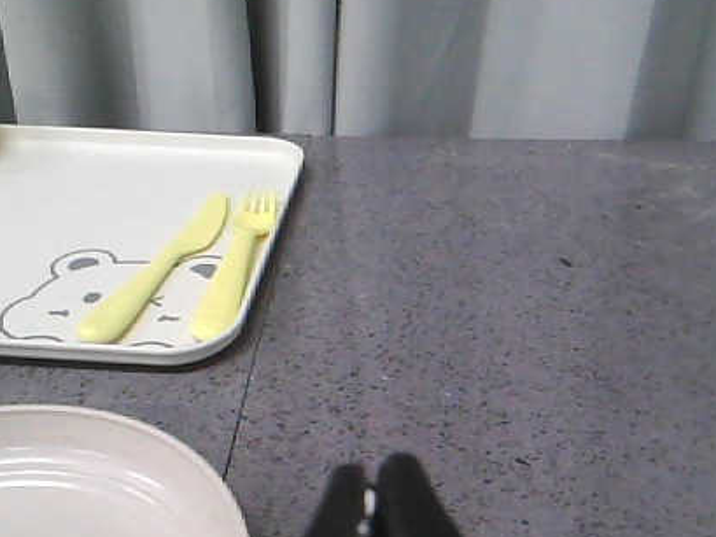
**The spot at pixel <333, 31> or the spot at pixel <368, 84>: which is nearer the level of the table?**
spot at pixel <368, 84>

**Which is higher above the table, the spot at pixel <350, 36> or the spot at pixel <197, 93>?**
spot at pixel <350, 36>

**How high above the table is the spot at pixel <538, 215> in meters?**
0.000

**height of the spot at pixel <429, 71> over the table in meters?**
0.043

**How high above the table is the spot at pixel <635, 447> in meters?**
0.000

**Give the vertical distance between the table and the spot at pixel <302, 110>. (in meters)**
0.017

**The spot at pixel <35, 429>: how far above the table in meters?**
0.019

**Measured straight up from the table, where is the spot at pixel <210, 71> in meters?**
0.048

